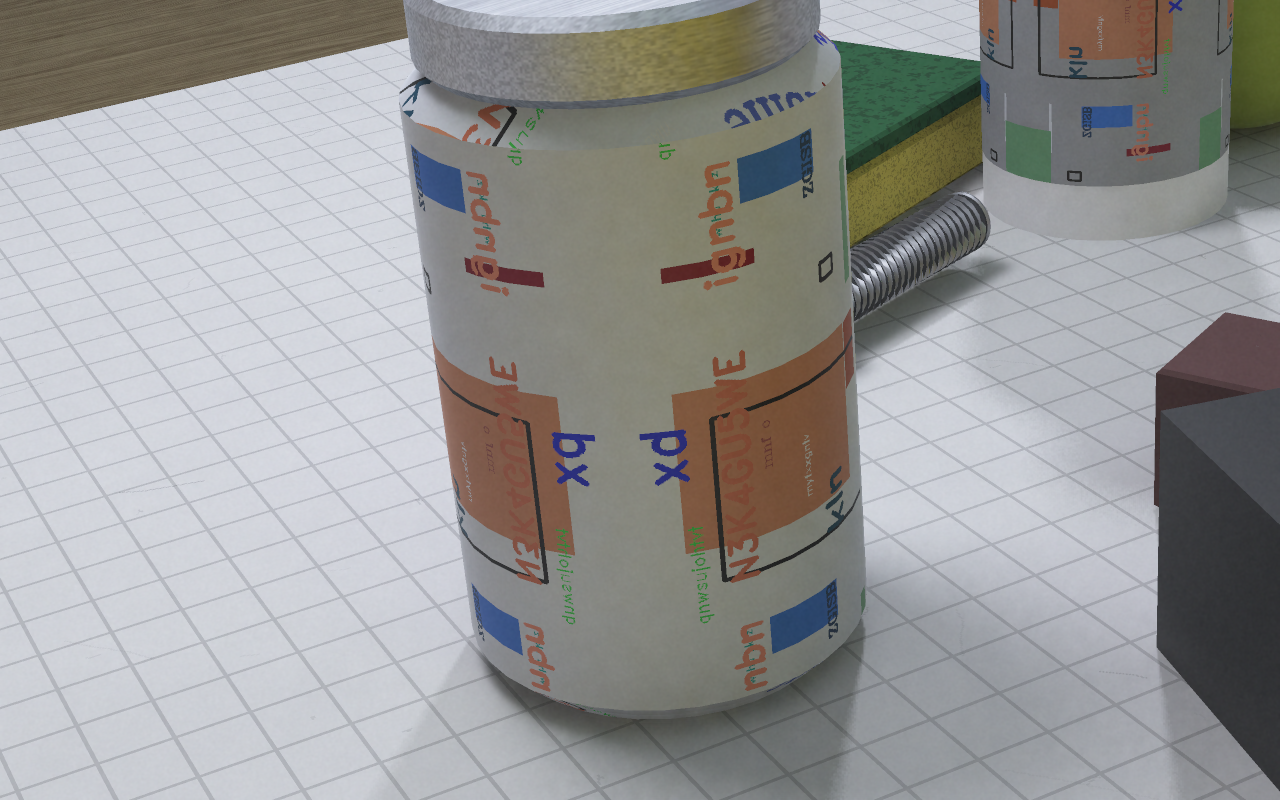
<question>What's the range from the camera to the jar @ column 642, row 340?</question>
<answer>14.5 in</answer>
<question>The surface at column 848, row 115 is how far from the camera?</question>
<answer>24.0 in</answer>
<question>Please report the distance between the lens and the surface at column 739, row 285.</question>
<answer>14.5 in</answer>
<question>The surface at column 855, row 101 or the surface at column 685, row 242, farther from camera?</question>
<answer>the surface at column 855, row 101</answer>
<question>Need the farther of the surface at column 406, row 365 and the surface at column 693, row 762 from the camera.</question>
<answer>the surface at column 406, row 365</answer>
